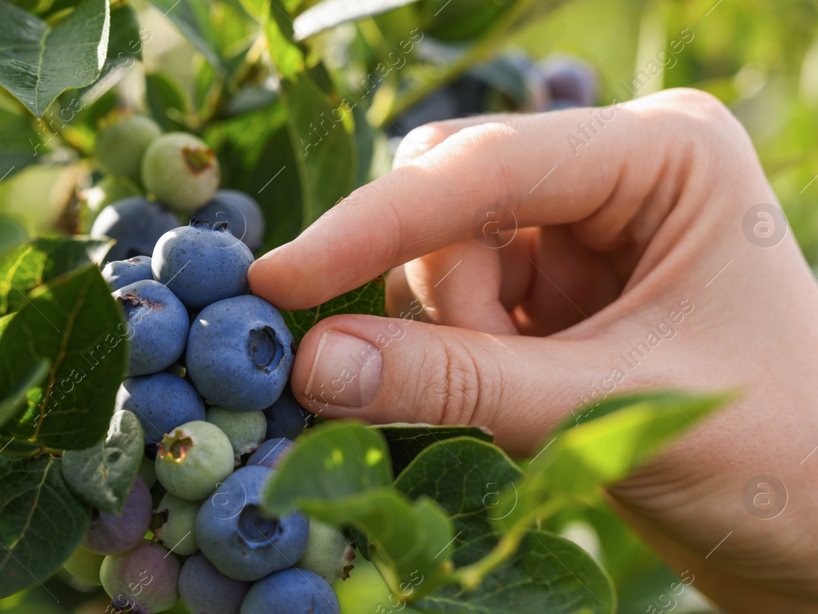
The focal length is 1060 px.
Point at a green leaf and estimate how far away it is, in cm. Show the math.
Position in the image: (533, 589)
Edges: (412, 604), (611, 582)
Apparent span = √((611 − 412)² + (604 − 582)²) = 200 px
True span ≈ 2.7 cm
Depth = focal length × true span ÷ apparent span = 1060 × 2.7 ÷ 200 = 14.3 cm
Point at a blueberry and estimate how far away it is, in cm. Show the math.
Position in the image: (240, 354)
Edges: (237, 296), (242, 411)
Apparent span = √((242 − 237)² + (411 − 296)²) = 115 px
True span ≈ 1.7 cm
Depth = focal length × true span ÷ apparent span = 1060 × 1.7 ÷ 115 = 15.7 cm
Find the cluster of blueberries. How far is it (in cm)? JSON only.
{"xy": [208, 433], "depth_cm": 15.6}
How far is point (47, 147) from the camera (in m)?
0.216
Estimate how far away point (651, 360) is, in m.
0.208
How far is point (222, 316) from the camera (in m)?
0.161
